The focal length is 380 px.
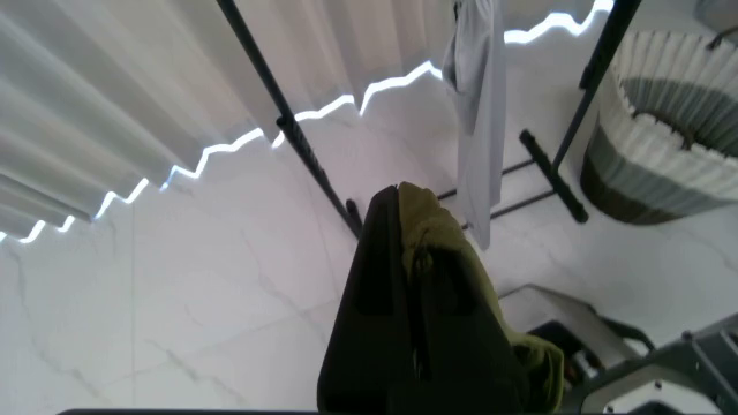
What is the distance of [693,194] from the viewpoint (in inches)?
37.37

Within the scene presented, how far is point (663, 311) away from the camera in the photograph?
110.9 centimetres

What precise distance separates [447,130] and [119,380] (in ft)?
5.044

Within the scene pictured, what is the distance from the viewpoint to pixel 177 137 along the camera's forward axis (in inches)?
60.96

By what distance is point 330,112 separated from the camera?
1.671 m

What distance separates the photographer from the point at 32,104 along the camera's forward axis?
3.954ft

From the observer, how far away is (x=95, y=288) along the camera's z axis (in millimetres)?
1509

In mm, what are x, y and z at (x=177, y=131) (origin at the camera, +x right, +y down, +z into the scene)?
(-771, -316, 1525)

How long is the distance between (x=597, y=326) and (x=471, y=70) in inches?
29.06

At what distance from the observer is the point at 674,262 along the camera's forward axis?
115.9 cm

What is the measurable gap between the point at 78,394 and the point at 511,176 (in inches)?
68.74

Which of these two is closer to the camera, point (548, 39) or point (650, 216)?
point (650, 216)

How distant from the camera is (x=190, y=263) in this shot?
1.478 m

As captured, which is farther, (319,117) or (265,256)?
(319,117)

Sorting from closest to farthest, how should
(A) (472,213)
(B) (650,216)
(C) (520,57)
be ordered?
(A) (472,213)
(B) (650,216)
(C) (520,57)

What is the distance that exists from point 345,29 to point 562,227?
1050 millimetres

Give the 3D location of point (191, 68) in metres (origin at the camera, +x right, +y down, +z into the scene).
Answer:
(-0.617, -0.499, 1.323)

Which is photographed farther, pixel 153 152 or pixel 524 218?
pixel 153 152

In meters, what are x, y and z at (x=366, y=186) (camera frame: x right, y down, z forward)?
(0.000, -0.091, 1.488)

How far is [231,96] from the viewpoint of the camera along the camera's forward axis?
148.5 centimetres

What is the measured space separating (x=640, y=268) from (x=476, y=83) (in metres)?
1.002

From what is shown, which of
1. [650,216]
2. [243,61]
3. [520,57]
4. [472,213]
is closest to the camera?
[472,213]

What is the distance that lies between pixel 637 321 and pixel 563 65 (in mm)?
1028
